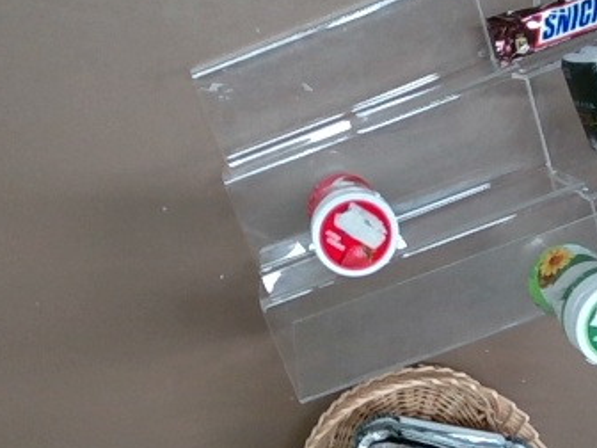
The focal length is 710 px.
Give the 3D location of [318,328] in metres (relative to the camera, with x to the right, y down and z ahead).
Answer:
(0.014, 0.073, 0.496)

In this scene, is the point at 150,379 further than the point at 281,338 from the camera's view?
Yes

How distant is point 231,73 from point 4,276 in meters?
0.261

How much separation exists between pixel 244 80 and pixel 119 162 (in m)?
0.124

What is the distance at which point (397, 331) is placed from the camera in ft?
1.622

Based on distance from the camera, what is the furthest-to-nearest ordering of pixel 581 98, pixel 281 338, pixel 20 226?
pixel 20 226
pixel 281 338
pixel 581 98

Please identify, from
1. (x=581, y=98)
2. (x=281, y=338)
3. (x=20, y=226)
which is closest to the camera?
(x=581, y=98)

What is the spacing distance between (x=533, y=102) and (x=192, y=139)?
280 mm

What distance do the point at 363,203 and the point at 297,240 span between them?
18.7 cm

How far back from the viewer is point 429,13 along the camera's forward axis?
55.2 cm

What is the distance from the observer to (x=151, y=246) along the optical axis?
1.963 feet

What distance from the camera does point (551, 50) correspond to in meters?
0.535

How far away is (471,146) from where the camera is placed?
582mm

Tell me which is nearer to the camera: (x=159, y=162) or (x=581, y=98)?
(x=581, y=98)

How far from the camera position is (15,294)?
0.608 m

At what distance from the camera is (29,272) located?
0.603 meters

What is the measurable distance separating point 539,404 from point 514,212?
0.617 feet

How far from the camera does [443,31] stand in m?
0.556

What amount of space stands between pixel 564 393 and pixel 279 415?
0.257 metres

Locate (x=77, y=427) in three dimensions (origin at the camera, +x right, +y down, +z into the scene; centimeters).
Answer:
(-20.0, 18.4, 63.9)

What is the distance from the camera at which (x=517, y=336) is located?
0.622 metres

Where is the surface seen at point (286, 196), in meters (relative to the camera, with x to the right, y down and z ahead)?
(-0.009, -0.023, 0.585)

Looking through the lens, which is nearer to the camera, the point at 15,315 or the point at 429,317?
the point at 429,317
